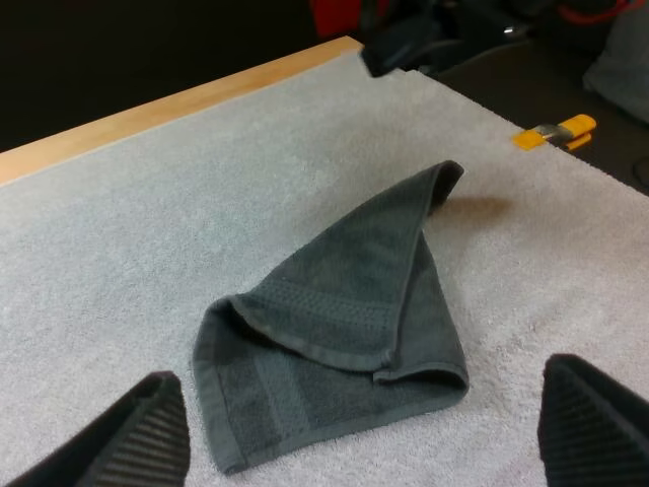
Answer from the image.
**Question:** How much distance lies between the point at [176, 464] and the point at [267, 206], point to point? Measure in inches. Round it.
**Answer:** About 20 inches

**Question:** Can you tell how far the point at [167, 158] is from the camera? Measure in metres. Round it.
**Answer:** About 0.63 metres

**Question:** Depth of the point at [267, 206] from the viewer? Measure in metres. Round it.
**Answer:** About 0.59 metres

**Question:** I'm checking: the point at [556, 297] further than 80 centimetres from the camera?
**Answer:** No

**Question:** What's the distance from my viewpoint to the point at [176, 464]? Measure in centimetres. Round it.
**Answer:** About 10 centimetres

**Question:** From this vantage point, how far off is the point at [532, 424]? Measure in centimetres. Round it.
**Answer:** About 45 centimetres

